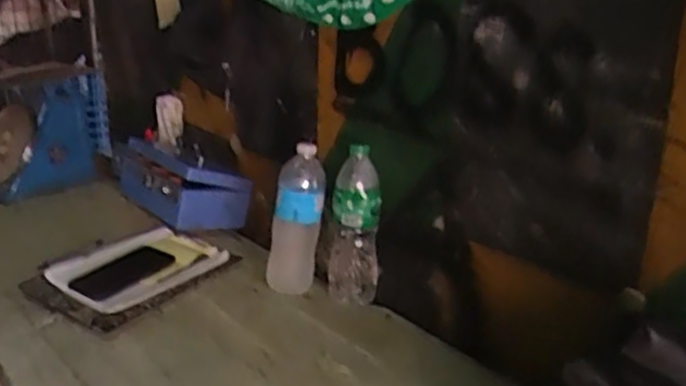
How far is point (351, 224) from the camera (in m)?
1.11
